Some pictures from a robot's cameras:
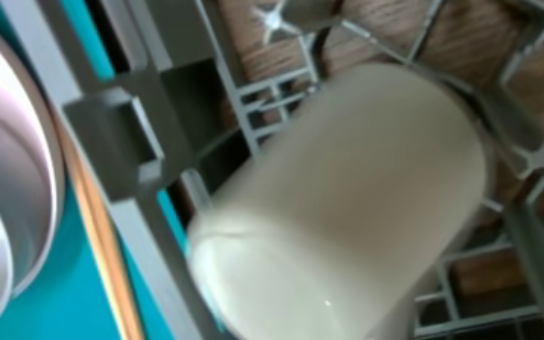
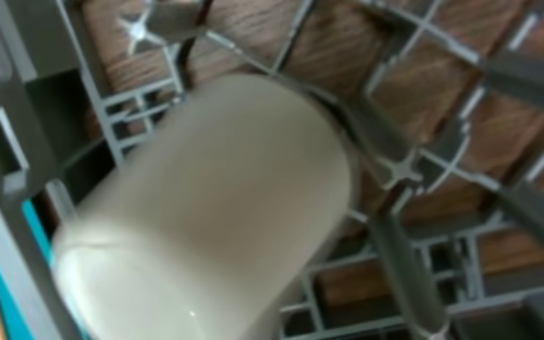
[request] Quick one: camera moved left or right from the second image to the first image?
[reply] Left.
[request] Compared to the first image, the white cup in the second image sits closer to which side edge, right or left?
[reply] Left.
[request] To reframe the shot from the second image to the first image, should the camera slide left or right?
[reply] Left.
